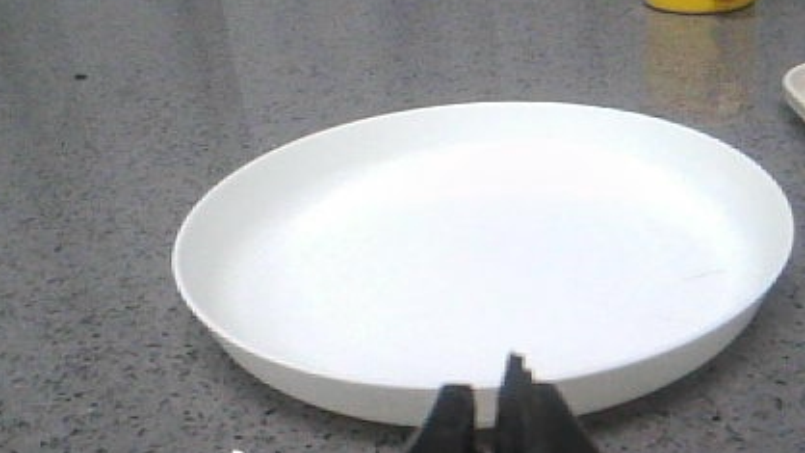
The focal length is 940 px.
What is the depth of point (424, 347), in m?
0.26
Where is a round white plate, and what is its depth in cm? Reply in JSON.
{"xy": [378, 259], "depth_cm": 30.7}
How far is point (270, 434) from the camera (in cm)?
23.1
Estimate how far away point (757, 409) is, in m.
0.23
